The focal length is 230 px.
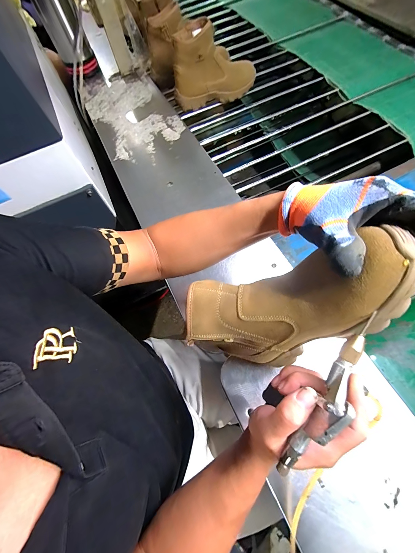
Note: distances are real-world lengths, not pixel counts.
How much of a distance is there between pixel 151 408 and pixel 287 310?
0.221 meters

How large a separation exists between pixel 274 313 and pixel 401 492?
322mm

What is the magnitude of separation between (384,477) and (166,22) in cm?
113.6

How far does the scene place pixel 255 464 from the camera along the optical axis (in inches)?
9.37

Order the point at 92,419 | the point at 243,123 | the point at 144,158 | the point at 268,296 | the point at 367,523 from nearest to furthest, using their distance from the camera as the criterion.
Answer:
the point at 92,419, the point at 268,296, the point at 367,523, the point at 144,158, the point at 243,123

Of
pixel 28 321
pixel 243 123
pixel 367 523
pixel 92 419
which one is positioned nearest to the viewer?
pixel 28 321

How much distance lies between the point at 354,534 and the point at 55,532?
0.371 metres

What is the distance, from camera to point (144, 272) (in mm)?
315

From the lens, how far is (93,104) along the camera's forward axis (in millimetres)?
771

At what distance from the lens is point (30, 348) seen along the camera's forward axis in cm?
17.7

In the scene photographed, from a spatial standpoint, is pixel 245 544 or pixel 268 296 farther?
pixel 245 544

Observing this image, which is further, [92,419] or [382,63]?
[382,63]

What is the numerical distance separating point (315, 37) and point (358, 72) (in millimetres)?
239

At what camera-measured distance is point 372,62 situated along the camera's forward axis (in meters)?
0.760

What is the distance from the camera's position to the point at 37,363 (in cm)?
18.0

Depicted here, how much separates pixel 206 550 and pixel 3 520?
20.4cm

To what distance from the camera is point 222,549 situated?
0.784ft

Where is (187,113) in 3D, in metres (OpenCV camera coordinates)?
(-0.066, -0.527, 0.744)

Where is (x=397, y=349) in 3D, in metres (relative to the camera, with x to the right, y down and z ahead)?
(0.331, 0.126, 0.400)

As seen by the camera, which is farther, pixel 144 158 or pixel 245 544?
pixel 245 544

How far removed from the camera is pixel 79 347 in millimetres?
215

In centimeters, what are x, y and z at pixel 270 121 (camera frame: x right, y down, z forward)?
(19.2, -47.4, 70.2)

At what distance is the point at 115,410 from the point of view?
0.235 m
